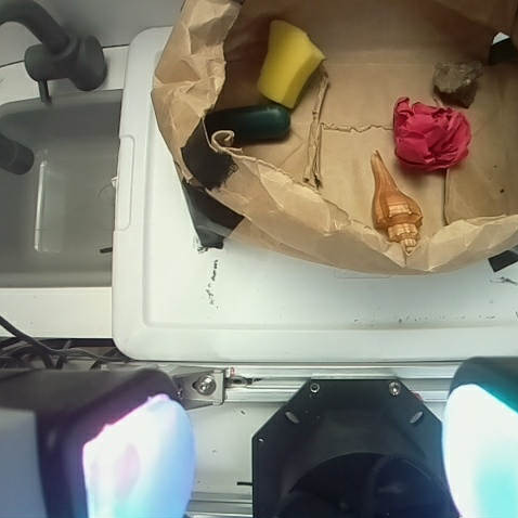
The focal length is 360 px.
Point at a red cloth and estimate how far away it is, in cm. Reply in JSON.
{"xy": [431, 134], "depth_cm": 23.9}
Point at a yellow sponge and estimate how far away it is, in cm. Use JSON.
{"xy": [294, 56], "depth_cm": 25.6}
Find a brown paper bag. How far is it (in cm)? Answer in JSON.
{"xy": [294, 197], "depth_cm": 16.4}
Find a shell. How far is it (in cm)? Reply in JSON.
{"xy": [398, 216], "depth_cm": 25.6}
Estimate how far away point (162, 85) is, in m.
0.205
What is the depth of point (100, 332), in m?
0.301
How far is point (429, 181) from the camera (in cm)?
28.3
